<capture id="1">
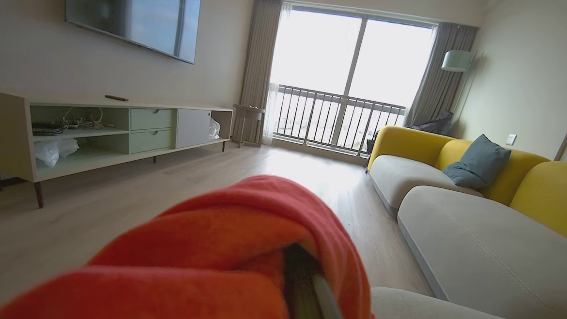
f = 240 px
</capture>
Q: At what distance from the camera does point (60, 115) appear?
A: Estimated at 1.16 m.
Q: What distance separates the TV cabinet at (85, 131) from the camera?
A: It's 1.15 m away.
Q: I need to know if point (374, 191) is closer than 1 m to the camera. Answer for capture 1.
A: No
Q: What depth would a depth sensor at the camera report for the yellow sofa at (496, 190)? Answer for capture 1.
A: Looks like 1.40 m.
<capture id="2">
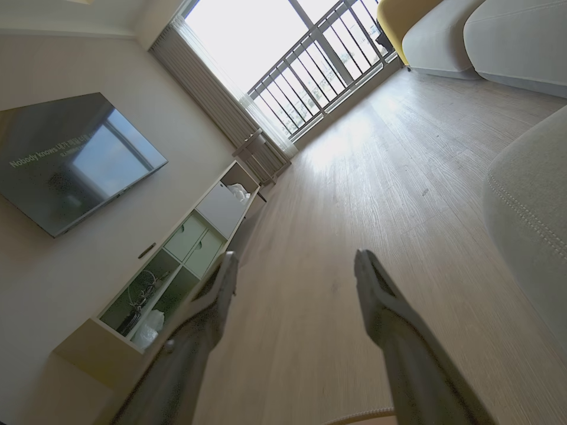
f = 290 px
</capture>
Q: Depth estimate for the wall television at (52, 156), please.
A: Close to 1.63 m.
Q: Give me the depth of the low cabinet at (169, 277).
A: Looks like 1.51 m.
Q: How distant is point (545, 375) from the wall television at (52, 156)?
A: Somewhere around 2.17 m.
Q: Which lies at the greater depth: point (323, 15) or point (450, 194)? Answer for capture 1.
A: I'd go with point (323, 15).
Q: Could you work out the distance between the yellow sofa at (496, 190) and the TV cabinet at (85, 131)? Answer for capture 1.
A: Looks like 2.27 m.
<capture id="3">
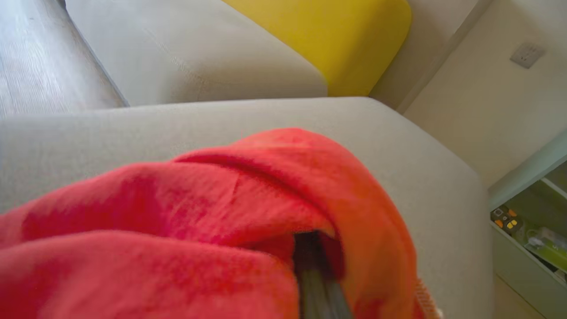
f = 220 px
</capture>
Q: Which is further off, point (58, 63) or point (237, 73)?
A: point (58, 63)
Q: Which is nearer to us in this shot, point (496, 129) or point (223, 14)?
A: It looks like point (223, 14) is nearer.
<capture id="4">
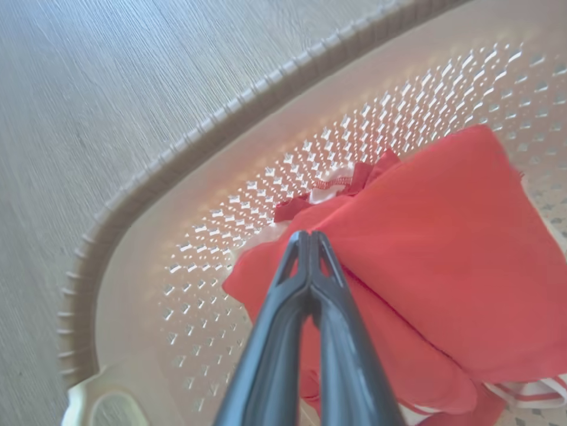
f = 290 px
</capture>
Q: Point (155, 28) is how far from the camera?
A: Its depth is about 0.31 m.
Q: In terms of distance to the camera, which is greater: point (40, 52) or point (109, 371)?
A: My answer is point (40, 52).
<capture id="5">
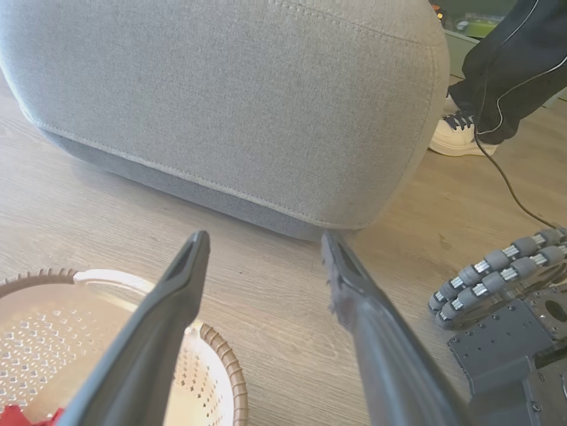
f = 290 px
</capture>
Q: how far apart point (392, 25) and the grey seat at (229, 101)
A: Somewhere around 0.17 m.
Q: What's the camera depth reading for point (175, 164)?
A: Its depth is about 0.39 m.
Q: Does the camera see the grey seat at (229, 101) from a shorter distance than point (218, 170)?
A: Yes
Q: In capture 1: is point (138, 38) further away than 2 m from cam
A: No
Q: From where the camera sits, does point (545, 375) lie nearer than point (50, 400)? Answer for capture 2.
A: Yes
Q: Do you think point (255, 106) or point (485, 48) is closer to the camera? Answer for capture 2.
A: point (485, 48)
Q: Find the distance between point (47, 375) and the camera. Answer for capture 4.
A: It's roughly 0.30 m from the lens.
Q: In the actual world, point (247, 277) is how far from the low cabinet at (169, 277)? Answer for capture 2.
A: It comes to 0.42 m.
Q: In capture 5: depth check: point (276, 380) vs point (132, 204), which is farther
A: Probably point (132, 204).
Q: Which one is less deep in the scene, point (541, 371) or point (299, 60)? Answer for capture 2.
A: Point (541, 371) is closer to the camera.
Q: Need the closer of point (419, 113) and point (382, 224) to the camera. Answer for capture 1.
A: I'd say point (382, 224).
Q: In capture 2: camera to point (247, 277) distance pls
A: Its depth is about 1.68 m.
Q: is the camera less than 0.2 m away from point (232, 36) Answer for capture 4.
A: No
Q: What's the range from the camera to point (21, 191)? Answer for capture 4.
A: The depth is 0.32 m.
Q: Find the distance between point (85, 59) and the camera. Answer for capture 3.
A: Its depth is about 0.85 m.
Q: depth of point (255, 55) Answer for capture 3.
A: 0.54 m, roughly.
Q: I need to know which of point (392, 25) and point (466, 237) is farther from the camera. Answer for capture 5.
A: It would be point (466, 237).
